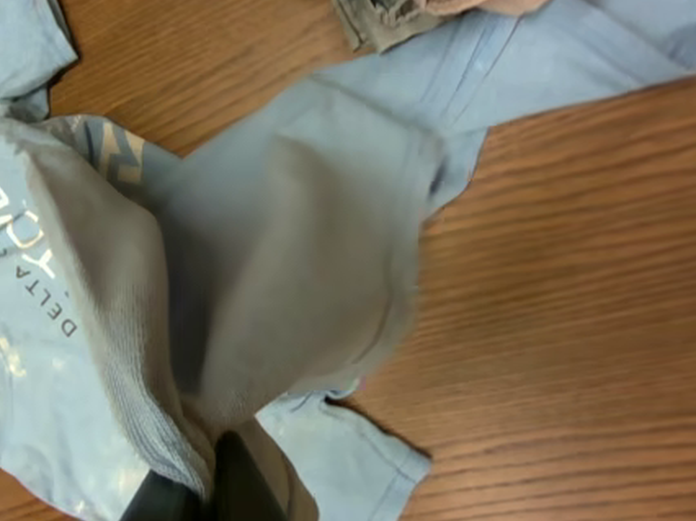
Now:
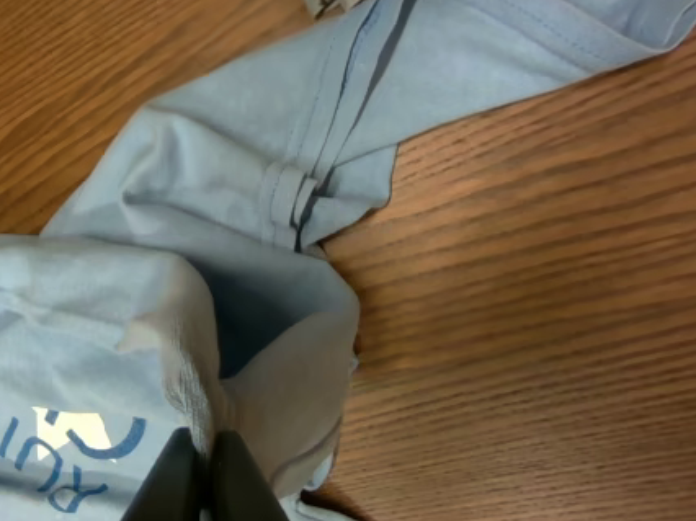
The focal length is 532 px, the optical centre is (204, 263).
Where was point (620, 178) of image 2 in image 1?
[554, 179]
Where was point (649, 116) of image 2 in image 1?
[576, 139]
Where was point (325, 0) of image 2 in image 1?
[362, 40]
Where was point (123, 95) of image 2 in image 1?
[201, 95]
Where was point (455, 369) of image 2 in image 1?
[435, 307]
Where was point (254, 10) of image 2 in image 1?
[308, 40]
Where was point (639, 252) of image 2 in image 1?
[563, 230]
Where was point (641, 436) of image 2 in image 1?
[555, 354]
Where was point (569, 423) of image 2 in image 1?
[510, 345]
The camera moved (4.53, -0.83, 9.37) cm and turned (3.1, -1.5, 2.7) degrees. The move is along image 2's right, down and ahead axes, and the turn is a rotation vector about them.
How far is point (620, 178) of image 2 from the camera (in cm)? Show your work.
Match in image 1: (554, 179)
Lens distortion: small
With the camera's turn undone = (554, 179) rotated by (-3.1, 1.5, -2.7) degrees = (568, 190)
Parallax in x = 568 - 620 = -52 px
Pixels from centre = 568 - 204 = 364 px
Depth = (focal length · move right - pixels from centre · move ahead) / parallax = (532 · 4.53 - 364 · 9.37) / (-52) = (2409.96 - 3410.68) / (-52) = -1000.72 / (-52) = 19.2 cm
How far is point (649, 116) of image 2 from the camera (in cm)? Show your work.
Match in image 1: (576, 139)
Lens distortion: small
With the camera's turn undone = (576, 139) rotated by (-3.1, 1.5, -2.7) degrees = (587, 149)
Parallax in x = 587 - 649 = -62 px
Pixels from centre = 587 - 204 = 383 px
Depth = (focal length · move right - pixels from centre · move ahead) / parallax = (532 · 4.53 - 383 · 9.37) / (-62) = (2409.96 - 3588.71) / (-62) = -1178.75 / (-62) = 19.0 cm
